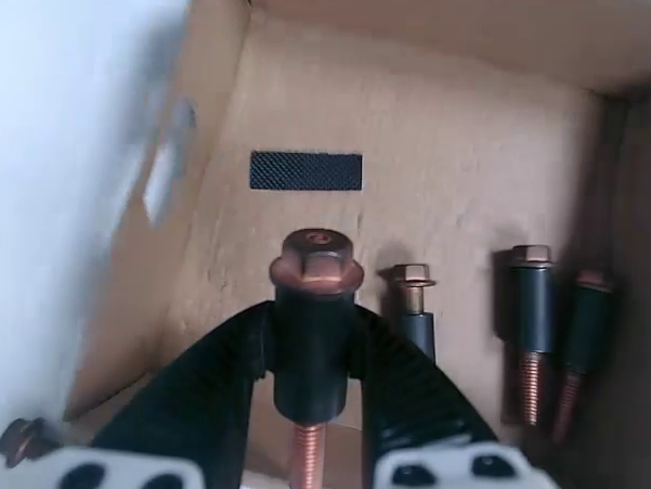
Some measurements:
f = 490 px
[INFO] depth at the spot at [284, 178] (centimetres): 22.0
[INFO] the sleeve at pixel [311, 362] depth (centimetres): 12.4
[INFO] the spot at [186, 326] depth value (centimetres): 21.2
[INFO] viewer distance to the cardboard box at pixel [460, 129] (centimetres): 22.2
[INFO] the spot at [479, 479] depth (from camera) (centimetres): 7.3
[INFO] Euclidean the sleeve at pixel [311, 362]–the spot at [186, 326] (centimetres): 10.5
